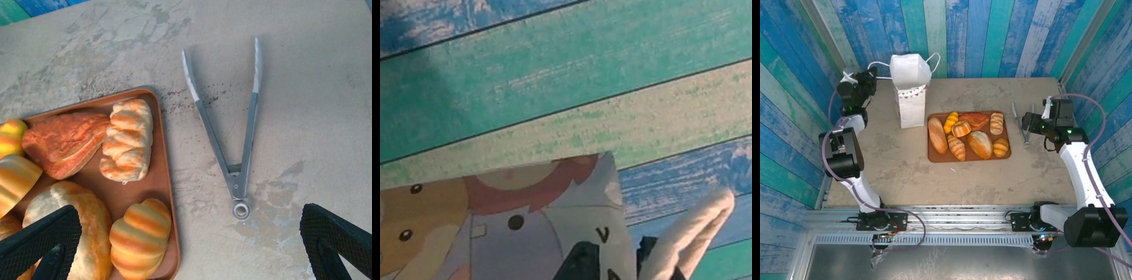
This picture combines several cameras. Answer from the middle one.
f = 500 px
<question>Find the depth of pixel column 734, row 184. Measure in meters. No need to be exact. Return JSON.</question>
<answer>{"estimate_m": 0.51}</answer>
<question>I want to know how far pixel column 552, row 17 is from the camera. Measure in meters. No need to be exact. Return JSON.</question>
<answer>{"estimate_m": 0.34}</answer>
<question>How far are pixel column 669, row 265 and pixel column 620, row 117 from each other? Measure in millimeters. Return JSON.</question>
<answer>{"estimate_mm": 348}</answer>
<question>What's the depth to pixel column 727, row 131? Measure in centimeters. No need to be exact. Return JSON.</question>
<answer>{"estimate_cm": 45}</answer>
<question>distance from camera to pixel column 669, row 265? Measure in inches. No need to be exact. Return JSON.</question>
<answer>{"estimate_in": 3}</answer>
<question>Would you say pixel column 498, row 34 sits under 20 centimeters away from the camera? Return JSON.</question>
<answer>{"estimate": false}</answer>
